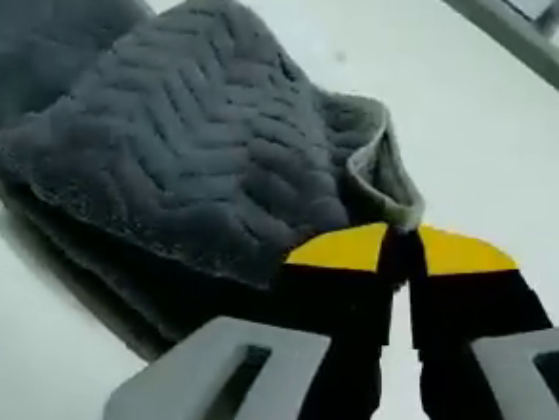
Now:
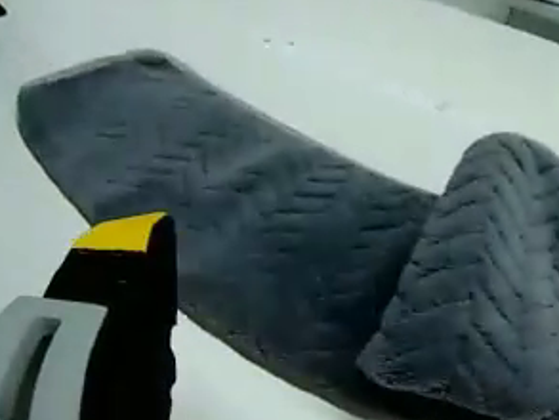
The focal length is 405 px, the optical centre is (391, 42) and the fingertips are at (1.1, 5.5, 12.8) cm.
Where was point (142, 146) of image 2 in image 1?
[22, 15]
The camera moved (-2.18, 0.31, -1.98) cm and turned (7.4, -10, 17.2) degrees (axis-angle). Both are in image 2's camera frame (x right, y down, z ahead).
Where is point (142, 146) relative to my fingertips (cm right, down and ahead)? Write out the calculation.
Same point in image 1: (22, 15)
Lens distortion: too large to triangulate
Estimated depth ≈ 22.7 cm
Right of the camera ≈ -16.7 cm
Down from the camera ≈ 6.9 cm
Offset = (right, down, depth) - fingertips = (-16.7, 6.9, 22.7) - (1.1, 5.5, 12.8) = (-17.8, 1.4, 9.9) cm
Would the fingertips close on that exact spot? no
